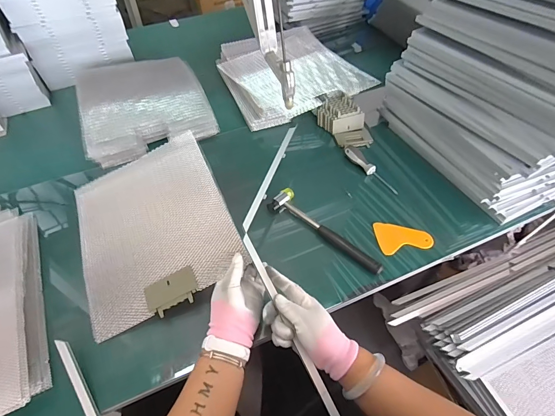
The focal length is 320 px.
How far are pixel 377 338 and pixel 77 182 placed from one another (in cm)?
115.9

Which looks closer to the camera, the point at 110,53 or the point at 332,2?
the point at 110,53

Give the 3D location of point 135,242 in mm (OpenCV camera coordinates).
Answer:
(-260, 63, 570)

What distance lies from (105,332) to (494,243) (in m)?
1.207

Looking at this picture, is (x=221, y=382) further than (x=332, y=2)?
No

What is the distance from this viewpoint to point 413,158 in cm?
77.9

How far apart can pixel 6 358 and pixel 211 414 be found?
0.298 meters

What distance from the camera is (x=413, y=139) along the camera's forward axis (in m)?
0.754

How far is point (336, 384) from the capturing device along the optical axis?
0.446m

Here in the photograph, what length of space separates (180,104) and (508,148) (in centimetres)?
65.8

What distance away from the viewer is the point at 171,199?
59.8 centimetres

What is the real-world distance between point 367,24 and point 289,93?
1.026m

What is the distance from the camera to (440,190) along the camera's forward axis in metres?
0.732

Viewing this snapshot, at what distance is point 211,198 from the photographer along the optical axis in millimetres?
572

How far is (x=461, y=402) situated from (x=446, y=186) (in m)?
0.459

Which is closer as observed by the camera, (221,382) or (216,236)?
(221,382)

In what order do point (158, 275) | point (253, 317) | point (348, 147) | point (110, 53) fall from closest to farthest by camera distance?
1. point (253, 317)
2. point (158, 275)
3. point (348, 147)
4. point (110, 53)

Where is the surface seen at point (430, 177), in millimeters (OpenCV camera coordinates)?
(344, -69, 748)

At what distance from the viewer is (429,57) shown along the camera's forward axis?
628 millimetres

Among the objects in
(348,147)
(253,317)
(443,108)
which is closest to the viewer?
(253,317)

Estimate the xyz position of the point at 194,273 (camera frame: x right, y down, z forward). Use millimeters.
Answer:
(-135, 107, 512)

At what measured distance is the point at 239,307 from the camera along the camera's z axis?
0.457m

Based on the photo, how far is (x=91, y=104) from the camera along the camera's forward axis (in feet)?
2.384
